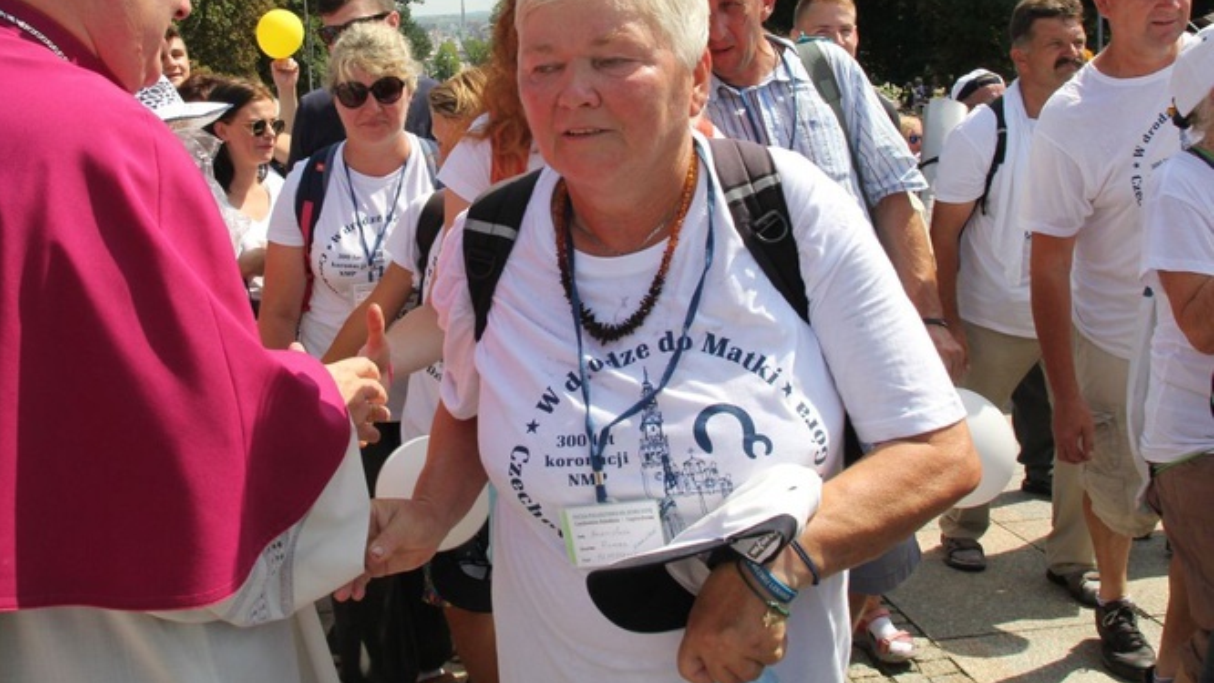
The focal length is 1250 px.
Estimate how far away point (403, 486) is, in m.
2.756
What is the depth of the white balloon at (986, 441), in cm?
267.2
